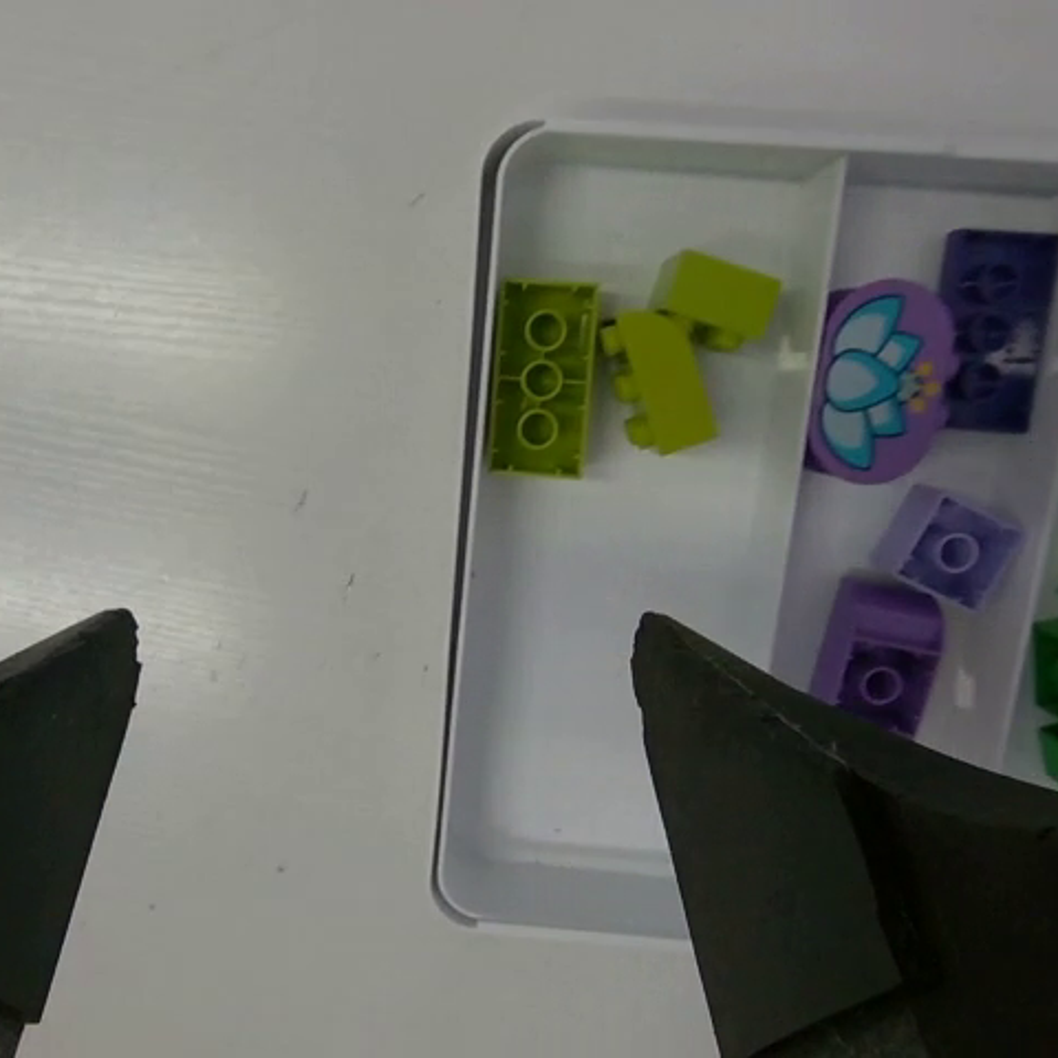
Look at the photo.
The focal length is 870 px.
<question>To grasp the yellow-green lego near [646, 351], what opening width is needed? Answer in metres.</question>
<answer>It's about 0.026 m across.</answer>
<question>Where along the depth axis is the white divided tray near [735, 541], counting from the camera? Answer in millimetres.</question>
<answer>309 mm, roughly.</answer>
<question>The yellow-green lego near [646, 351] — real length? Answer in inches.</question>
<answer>1.8 in or so.</answer>
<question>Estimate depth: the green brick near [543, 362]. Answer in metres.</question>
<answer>0.282 m or so.</answer>
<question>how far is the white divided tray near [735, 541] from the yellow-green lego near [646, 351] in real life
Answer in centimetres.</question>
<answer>Roughly 8.3 cm in a straight line.</answer>
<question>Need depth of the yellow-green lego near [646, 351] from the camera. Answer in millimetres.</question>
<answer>270 mm, roughly.</answer>
